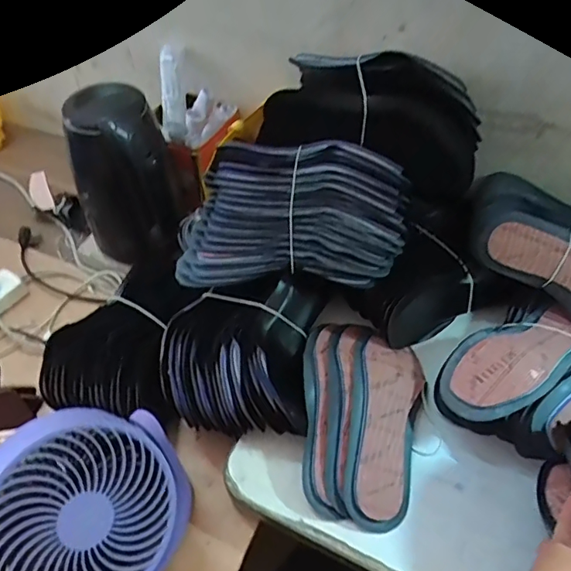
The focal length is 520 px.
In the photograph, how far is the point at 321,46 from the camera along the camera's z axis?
692mm

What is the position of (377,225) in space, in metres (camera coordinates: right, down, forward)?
(0.110, -0.071, 0.620)

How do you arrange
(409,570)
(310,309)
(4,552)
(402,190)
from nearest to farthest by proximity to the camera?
(4,552)
(409,570)
(402,190)
(310,309)

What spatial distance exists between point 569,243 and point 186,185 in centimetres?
54.2

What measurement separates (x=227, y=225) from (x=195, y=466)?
0.321 metres

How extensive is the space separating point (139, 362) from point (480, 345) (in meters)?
0.416

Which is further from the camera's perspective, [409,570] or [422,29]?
[422,29]

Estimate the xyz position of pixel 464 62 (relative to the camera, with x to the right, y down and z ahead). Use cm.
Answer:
(21.1, -26.3, 61.5)

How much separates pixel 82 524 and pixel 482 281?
0.544 m

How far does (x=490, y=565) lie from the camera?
552 mm

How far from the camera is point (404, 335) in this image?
0.777m

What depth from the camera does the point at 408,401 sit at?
63.7cm

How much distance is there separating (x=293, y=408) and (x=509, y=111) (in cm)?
44.2

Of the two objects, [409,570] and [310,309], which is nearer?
[409,570]

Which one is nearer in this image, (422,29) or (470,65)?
(470,65)

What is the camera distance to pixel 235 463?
0.626 m

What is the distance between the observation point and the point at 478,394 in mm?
591

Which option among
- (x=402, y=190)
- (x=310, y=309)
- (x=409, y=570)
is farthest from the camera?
(x=310, y=309)

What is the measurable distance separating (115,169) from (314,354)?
363mm

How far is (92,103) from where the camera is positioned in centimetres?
67.2

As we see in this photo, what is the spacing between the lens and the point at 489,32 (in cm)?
56.0

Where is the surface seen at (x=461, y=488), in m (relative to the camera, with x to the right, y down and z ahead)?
(0.206, 0.237, 0.609)

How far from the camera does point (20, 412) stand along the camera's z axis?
64.6cm
